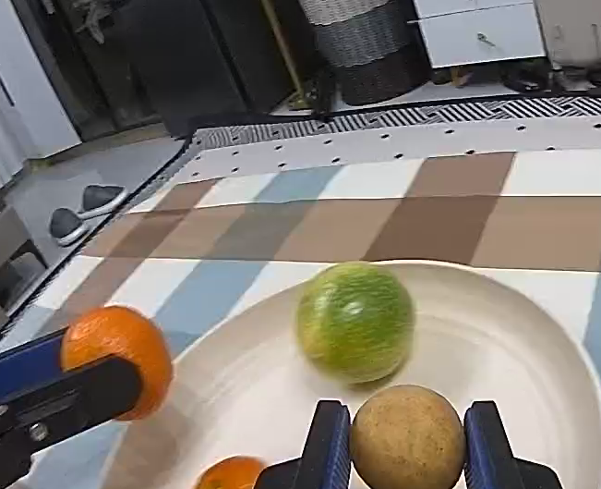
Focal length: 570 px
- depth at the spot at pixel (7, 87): 3.42 meters
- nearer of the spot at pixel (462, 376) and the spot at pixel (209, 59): the spot at pixel (462, 376)
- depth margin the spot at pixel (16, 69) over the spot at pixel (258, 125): 0.86 meters
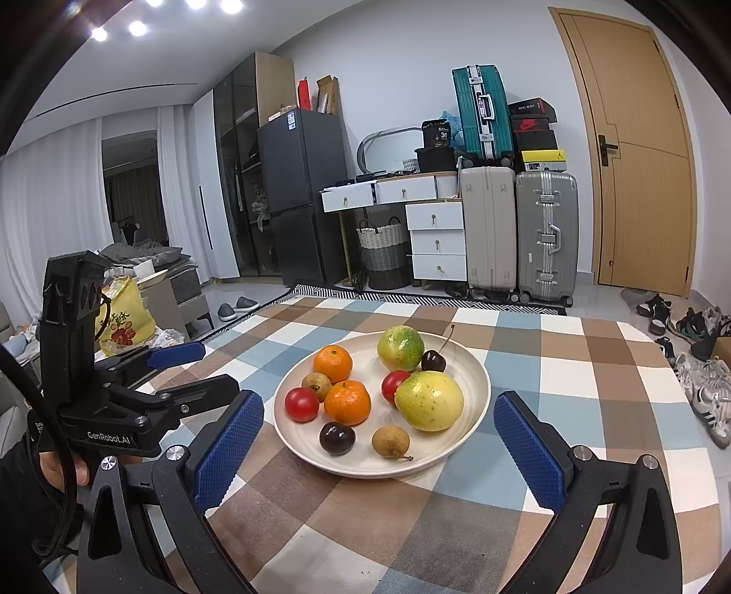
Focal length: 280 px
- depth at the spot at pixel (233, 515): 0.17 meters
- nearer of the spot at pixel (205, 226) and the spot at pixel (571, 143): the spot at pixel (571, 143)
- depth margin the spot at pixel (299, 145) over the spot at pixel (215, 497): 1.92 meters
